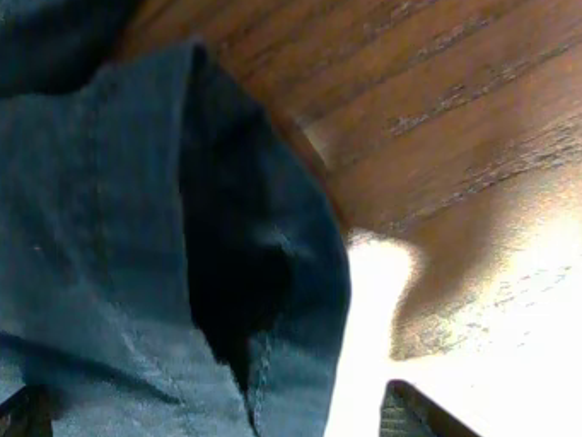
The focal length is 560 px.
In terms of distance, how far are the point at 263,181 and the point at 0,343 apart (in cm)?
6.1

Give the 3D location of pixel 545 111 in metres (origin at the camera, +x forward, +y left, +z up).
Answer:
(0.084, -0.036, 0.015)

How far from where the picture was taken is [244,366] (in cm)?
10.2

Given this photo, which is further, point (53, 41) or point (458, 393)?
point (458, 393)

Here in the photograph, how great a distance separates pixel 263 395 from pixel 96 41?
71 millimetres

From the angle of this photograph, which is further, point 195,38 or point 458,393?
point 458,393

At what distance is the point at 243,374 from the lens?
0.10m

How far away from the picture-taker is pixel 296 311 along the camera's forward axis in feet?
0.33

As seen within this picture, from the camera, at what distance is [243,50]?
8.6cm

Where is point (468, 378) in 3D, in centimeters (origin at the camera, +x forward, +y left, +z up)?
(10.7, -3.2, -2.9)

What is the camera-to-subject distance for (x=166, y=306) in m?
0.10

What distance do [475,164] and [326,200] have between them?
23 mm

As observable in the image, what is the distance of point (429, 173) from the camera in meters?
0.09

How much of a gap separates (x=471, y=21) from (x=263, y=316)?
5.6 centimetres

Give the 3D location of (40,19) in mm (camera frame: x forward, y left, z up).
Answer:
(85, 41, 32)

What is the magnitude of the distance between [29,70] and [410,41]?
2.43 inches

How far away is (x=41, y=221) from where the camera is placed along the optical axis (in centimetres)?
9.0

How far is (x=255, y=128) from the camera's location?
88 millimetres

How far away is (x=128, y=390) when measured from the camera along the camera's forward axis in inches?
4.10
